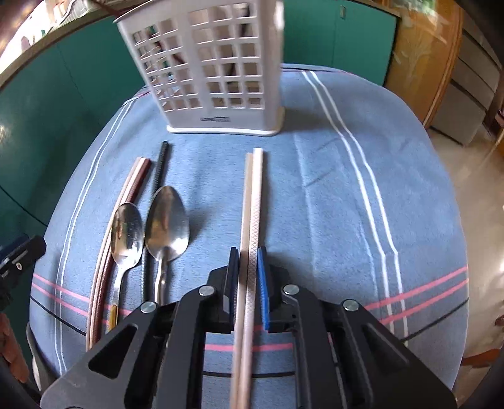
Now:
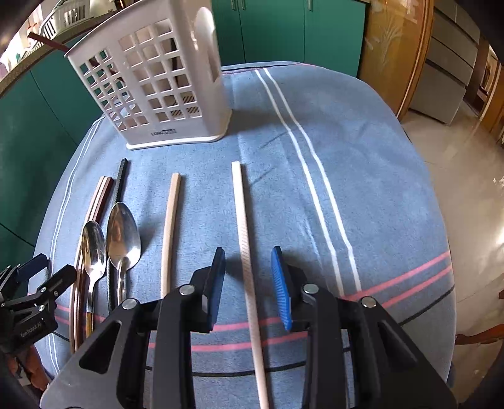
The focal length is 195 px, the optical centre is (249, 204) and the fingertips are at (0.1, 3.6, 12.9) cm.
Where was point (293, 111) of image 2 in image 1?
[343, 118]
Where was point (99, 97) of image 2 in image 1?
[148, 71]
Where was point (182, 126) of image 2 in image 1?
[238, 115]
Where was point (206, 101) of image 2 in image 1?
[270, 94]
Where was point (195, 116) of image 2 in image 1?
[255, 107]
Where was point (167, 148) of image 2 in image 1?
[216, 136]
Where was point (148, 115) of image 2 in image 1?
[202, 98]
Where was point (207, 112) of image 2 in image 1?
[269, 105]
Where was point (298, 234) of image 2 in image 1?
[353, 236]
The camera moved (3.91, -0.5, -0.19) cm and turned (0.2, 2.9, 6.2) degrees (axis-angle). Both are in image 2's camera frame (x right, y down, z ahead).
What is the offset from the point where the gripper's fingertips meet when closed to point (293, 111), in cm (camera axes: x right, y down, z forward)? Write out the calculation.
In image 1: (343, 118)
Lens distortion: too large to triangulate
Estimated depth ≈ 20.1 cm
Right of the camera ≈ 5.1 cm
Down from the camera ≈ -10.6 cm
Offset = (right, down, depth) − fingertips = (5.1, -10.6, 20.1) − (0.1, 3.6, 12.9) = (5.0, -14.2, 7.2) cm
Between the fingers? no
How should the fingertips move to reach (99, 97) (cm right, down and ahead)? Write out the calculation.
In image 1: (148, 71)
Lens distortion: too large to triangulate
Estimated depth ≈ 13.5 cm
Right of the camera ≈ -15.8 cm
Down from the camera ≈ -11.3 cm
Offset = (right, down, depth) − fingertips = (-15.8, -11.3, 13.5) − (0.1, 3.6, 12.9) = (-15.9, -14.9, 0.6) cm
Between the fingers? no
